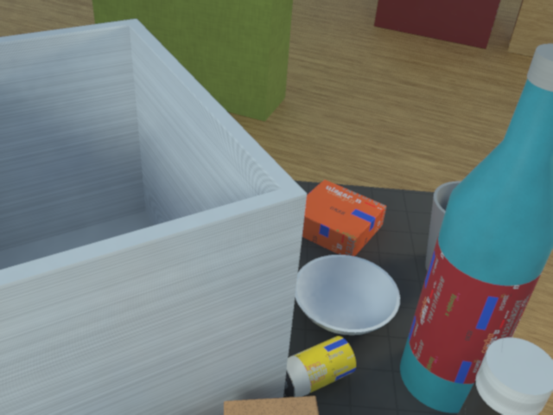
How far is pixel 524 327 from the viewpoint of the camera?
1.504 m

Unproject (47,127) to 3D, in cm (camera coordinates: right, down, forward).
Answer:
(-21.5, -7.5, 57.1)

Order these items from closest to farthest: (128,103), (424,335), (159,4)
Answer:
(424,335) < (128,103) < (159,4)

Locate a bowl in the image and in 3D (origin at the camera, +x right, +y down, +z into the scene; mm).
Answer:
(346, 294), at (70, 86, 602)

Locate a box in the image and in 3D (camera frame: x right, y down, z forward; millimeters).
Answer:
[340,219], at (69, 13, 656)

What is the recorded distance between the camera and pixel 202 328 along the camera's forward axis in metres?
0.390

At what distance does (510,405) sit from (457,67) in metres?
2.649

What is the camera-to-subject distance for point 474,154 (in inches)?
83.96

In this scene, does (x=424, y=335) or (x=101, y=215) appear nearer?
(x=424, y=335)

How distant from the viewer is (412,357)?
1.659ft

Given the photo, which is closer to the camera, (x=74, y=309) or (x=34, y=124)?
(x=74, y=309)

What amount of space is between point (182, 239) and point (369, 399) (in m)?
0.263

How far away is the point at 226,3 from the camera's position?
200.9cm

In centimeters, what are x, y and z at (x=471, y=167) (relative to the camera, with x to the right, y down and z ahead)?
(66.2, -13.7, 206.5)

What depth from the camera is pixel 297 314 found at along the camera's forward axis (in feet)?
1.913

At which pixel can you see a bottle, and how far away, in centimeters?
[486, 252], 40.3 centimeters

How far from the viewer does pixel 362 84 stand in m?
2.512

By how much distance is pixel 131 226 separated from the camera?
0.664 meters

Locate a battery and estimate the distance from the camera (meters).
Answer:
(318, 367), 0.498 meters

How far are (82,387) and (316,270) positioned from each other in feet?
0.953

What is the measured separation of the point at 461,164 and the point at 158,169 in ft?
5.447
